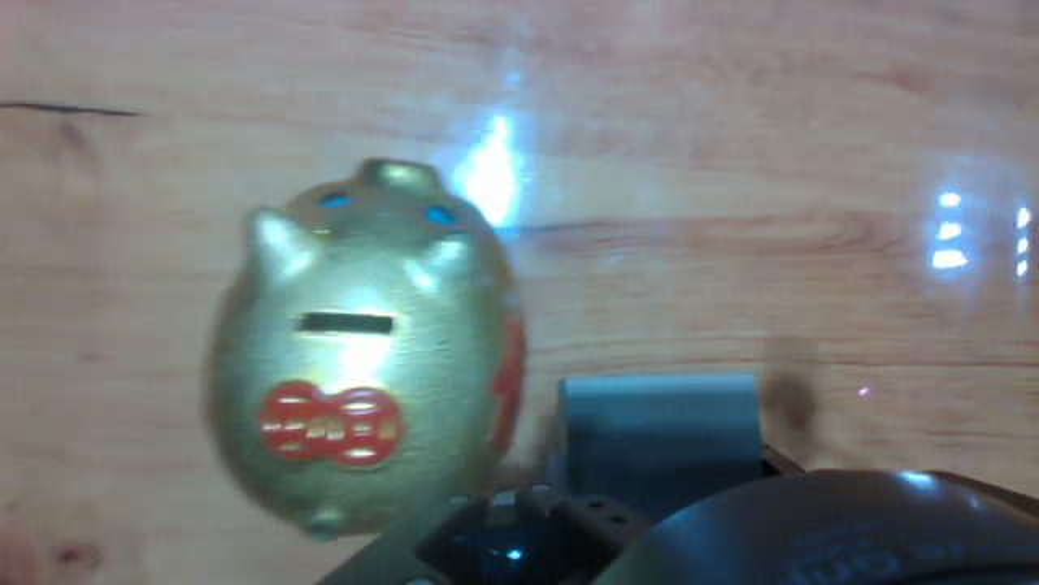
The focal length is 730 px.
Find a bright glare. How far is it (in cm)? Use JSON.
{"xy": [950, 259], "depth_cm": 39.5}
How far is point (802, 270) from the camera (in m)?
0.393
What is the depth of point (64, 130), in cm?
38.3
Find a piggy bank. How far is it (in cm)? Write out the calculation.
Position in the image: (369, 350)
Opposite edges: (207, 411), (516, 289)
Apparent span = √((516 − 207)² + (411 − 289)²) = 332 px
Physical span ≈ 13.2 cm
Distance from the camera = focal length × physical span / apparent span = 730 × 13.2 / 332 = 29.0 cm
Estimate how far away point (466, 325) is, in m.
0.282
